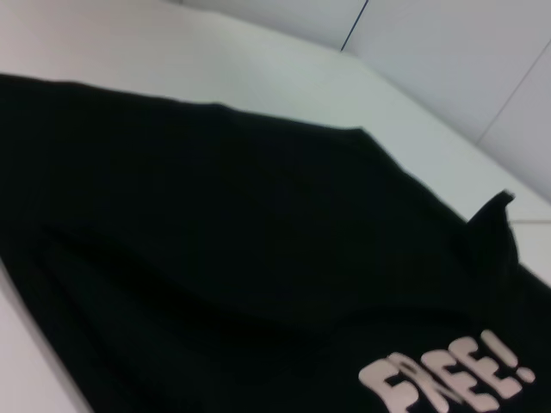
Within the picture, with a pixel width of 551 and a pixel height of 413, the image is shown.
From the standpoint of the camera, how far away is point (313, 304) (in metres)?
0.36

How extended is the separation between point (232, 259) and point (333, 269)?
3.53 inches

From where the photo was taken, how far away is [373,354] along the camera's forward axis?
0.34 metres

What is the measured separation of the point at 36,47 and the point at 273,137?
25.1 cm

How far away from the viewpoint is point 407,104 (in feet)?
3.26

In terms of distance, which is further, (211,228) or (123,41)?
(123,41)

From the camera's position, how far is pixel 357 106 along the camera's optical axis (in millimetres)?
836

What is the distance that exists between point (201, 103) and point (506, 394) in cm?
39.8

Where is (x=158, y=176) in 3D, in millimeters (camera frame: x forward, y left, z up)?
(413, 87, 25)

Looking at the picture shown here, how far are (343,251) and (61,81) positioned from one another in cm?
29.2

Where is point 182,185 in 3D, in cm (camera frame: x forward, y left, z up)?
(41.7, 7.0, 1.9)

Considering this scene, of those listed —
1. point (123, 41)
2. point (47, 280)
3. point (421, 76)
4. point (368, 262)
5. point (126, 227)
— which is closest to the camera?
point (47, 280)

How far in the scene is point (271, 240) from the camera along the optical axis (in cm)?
40.8

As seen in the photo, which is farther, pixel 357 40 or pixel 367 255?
pixel 357 40

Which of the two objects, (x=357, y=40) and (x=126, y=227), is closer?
(x=126, y=227)

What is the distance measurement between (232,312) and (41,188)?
5.81 inches

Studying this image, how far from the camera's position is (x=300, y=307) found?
35.2cm

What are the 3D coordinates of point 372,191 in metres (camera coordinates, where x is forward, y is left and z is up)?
(0.573, -0.112, 0.019)

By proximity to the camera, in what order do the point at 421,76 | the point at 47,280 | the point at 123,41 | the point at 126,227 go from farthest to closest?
the point at 421,76
the point at 123,41
the point at 126,227
the point at 47,280

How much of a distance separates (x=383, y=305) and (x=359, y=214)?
13.3 centimetres

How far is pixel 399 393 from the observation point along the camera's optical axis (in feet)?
1.04

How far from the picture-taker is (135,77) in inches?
21.82

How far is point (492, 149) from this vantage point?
0.93 meters
